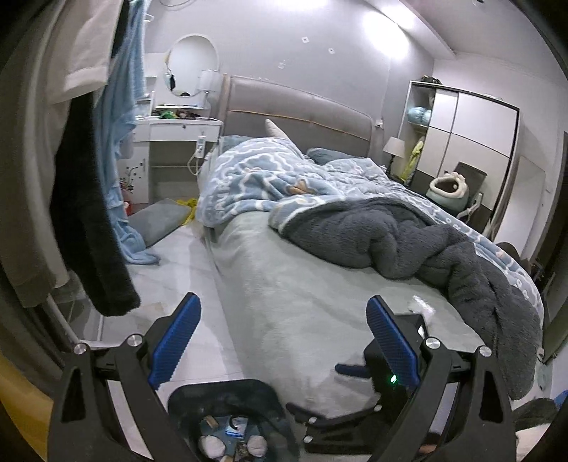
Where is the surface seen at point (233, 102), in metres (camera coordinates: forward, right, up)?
(1.355, -0.356, 0.970)

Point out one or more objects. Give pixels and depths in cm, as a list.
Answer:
- white dresser [177,131]: 118.4 cm
- blue patterned quilt [263,177]: 73.4 cm
- crumpled white scrap [420,306]: 36.5 cm
- bed [301,284]: 43.0 cm
- grey fleece blanket [408,242]: 49.1 cm

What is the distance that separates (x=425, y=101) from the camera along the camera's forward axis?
1934 millimetres

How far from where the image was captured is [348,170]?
1.565 m

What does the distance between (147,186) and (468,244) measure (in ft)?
5.582

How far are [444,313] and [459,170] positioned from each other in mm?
2061

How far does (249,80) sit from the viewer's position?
4.526ft

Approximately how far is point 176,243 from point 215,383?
0.981m

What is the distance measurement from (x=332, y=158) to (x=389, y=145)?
1.040m

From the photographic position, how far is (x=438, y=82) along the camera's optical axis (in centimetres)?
160.6

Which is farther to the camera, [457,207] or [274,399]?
[457,207]

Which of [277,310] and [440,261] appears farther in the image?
[440,261]

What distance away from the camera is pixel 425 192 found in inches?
81.41

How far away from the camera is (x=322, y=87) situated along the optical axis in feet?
5.458

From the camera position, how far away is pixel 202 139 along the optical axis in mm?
1272

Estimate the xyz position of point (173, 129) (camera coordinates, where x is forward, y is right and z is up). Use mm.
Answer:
(1166, -697, 677)

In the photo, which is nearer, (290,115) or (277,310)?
(277,310)

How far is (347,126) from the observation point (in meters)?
1.812
